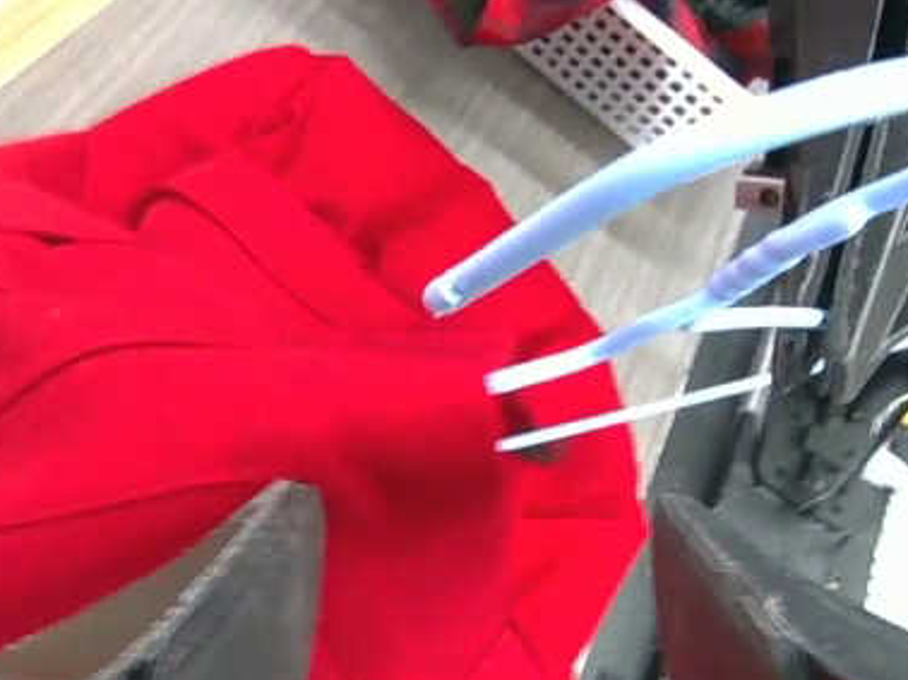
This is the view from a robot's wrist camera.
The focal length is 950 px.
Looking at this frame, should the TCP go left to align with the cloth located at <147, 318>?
yes

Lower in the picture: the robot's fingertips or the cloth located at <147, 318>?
the robot's fingertips

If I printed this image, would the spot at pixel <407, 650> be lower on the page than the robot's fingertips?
yes

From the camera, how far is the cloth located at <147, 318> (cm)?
approximately 35.1cm

